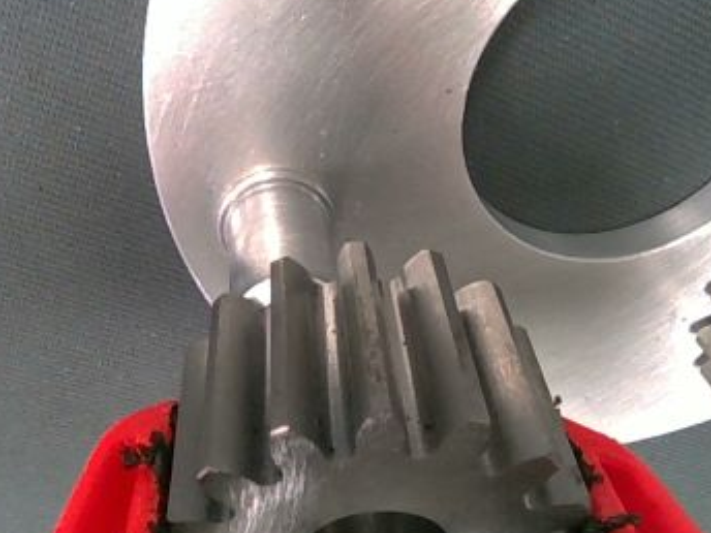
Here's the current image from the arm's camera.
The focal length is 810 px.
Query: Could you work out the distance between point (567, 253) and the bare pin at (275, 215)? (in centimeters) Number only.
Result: 5.2
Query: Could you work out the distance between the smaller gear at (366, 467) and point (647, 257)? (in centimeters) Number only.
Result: 8.1
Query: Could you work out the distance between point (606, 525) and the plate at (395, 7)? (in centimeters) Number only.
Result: 6.6
